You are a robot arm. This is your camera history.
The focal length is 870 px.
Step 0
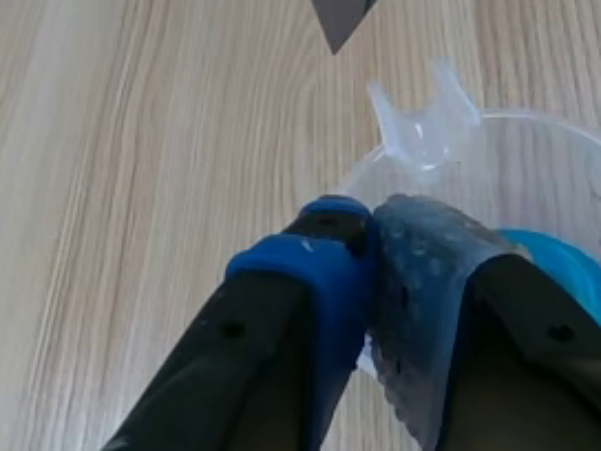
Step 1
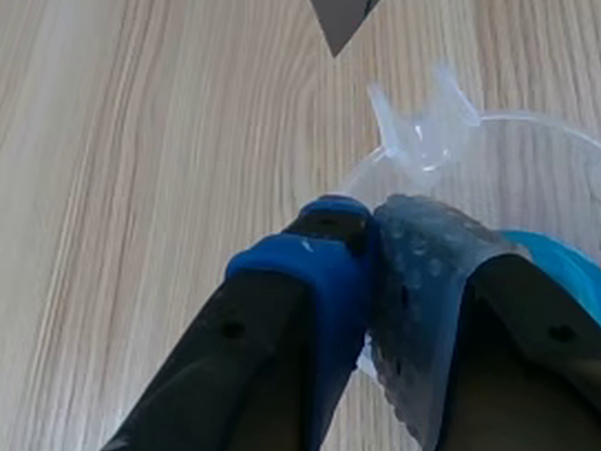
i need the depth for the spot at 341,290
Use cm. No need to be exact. 11 cm
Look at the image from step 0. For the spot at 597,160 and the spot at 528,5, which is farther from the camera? The spot at 528,5
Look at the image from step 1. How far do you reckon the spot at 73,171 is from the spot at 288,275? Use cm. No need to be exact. 35 cm
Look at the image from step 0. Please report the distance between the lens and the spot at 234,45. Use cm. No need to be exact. 45 cm
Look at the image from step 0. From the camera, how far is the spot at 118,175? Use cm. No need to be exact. 42 cm
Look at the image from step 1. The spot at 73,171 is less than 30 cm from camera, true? No
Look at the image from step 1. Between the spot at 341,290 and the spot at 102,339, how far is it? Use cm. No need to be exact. 27 cm
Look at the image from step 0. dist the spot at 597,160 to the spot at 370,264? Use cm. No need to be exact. 14 cm
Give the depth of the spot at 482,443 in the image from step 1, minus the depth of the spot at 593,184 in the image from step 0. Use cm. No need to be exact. -15 cm
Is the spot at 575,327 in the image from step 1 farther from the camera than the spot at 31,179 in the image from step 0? No
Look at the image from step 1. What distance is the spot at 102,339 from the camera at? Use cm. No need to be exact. 36 cm
